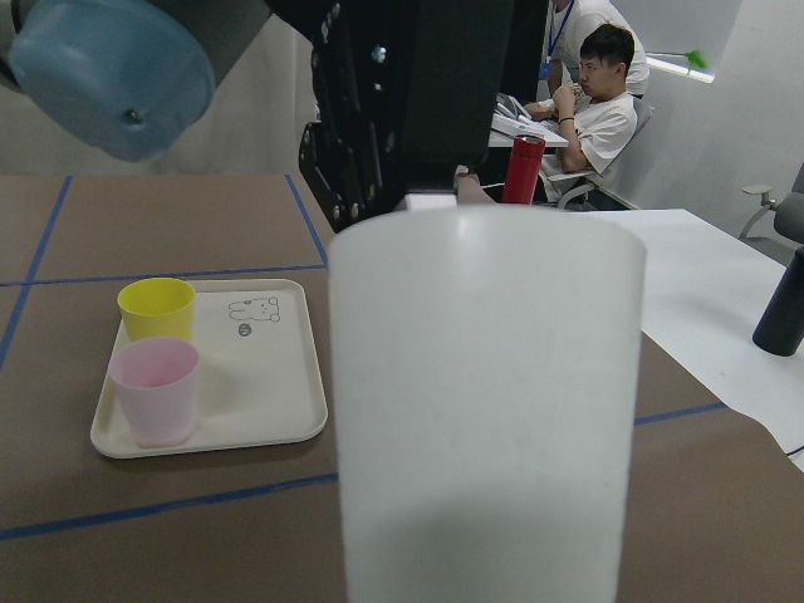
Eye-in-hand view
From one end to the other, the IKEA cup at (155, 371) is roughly 4 inches.
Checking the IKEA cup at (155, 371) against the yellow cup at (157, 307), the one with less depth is the IKEA cup.
